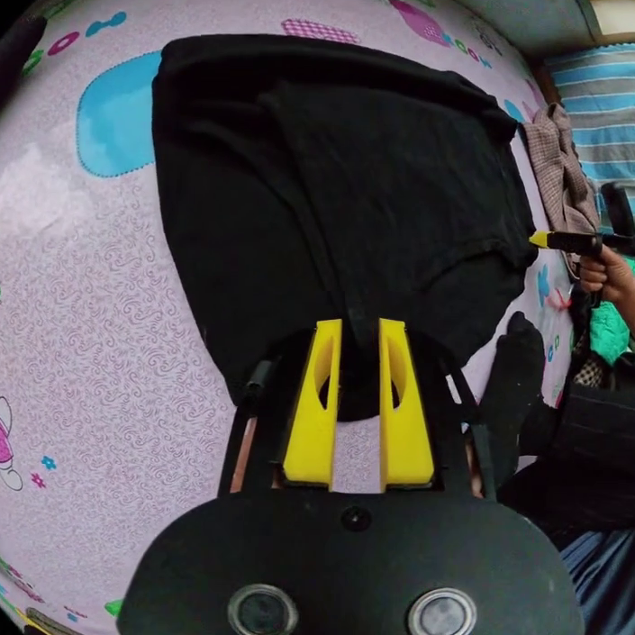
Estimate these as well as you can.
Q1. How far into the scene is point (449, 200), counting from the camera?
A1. 22.0 cm

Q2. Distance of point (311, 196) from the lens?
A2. 16.9 cm

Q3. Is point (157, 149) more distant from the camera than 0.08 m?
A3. yes

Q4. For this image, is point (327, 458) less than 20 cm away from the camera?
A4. yes

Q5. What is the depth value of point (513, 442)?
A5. 22.3 cm

